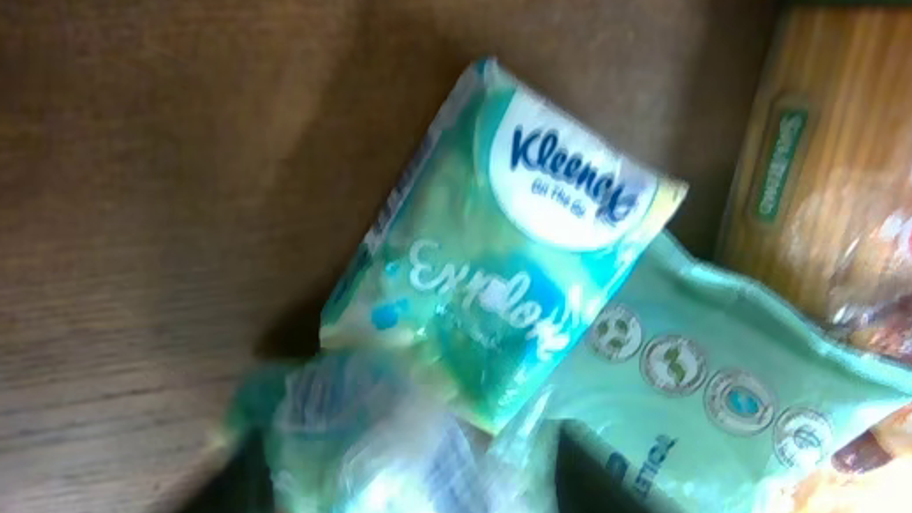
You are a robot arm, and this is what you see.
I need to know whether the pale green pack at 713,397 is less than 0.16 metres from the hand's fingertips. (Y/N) Y
